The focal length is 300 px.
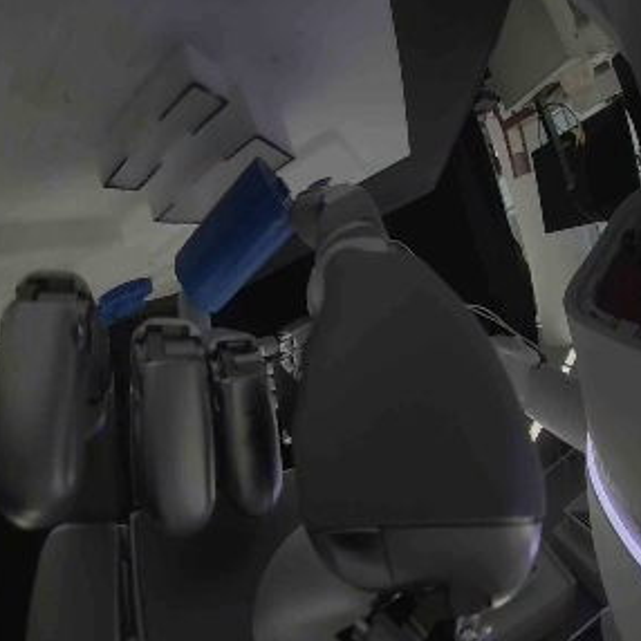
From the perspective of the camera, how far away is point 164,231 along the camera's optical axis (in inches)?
7.80

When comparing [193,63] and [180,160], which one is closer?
[193,63]

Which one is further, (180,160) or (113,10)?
(180,160)

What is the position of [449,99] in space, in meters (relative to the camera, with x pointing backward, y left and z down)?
(-0.210, -0.109, -0.142)

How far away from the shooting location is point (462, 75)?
0.178 m

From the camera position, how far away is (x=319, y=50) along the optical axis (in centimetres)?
10.7

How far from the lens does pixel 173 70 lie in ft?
0.252

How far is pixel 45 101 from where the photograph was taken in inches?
2.27

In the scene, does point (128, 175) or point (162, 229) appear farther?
point (162, 229)

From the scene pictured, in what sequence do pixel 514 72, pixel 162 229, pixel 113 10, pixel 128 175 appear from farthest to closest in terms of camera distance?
1. pixel 514 72
2. pixel 162 229
3. pixel 128 175
4. pixel 113 10

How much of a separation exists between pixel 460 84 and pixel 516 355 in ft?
1.495

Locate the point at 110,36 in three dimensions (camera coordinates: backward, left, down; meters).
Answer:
(-0.056, 0.057, -0.064)

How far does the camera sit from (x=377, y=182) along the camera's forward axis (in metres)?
0.365

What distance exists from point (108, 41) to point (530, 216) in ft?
11.360

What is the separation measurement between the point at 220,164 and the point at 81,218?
8.2 cm

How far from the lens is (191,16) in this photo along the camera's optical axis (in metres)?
0.066

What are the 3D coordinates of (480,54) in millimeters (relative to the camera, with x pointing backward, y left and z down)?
(-159, -113, -140)

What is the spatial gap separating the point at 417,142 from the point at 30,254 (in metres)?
0.326

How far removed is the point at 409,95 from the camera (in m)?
0.178

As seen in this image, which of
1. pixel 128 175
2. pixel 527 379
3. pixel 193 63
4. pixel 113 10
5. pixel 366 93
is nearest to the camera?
pixel 113 10

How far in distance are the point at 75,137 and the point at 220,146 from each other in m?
0.059

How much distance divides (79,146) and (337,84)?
0.122 meters

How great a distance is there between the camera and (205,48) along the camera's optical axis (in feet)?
0.262
